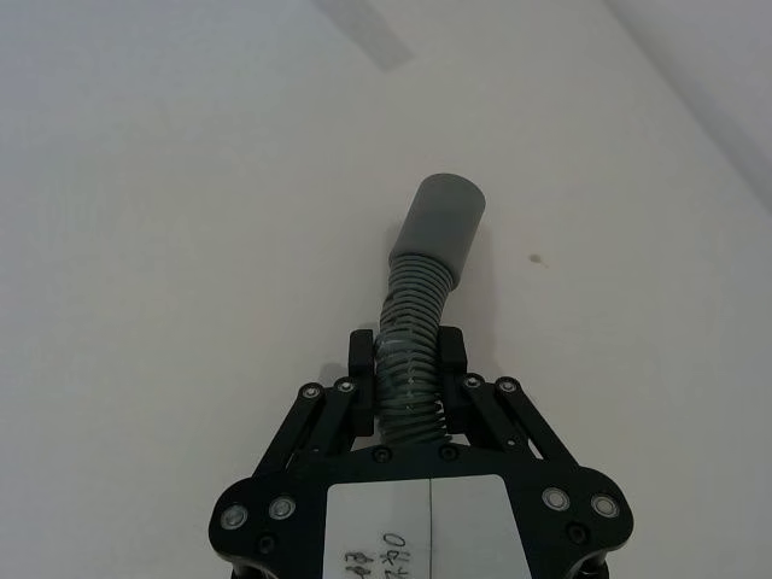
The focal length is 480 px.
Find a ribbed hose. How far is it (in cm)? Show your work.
Position in the image: (419, 280)
Opposite edges: (375, 348), (435, 350)
Apparent size = sqrt((435 - 375)^2 + (350 - 348)^2) = 60 px
Physical size ≈ 2.1 cm
Depth = focal length * physical size / apparent size = 480 * 2.1 / 60 = 16.8 cm
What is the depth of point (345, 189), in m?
0.212
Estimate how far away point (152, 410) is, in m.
0.166
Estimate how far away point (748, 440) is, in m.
0.193
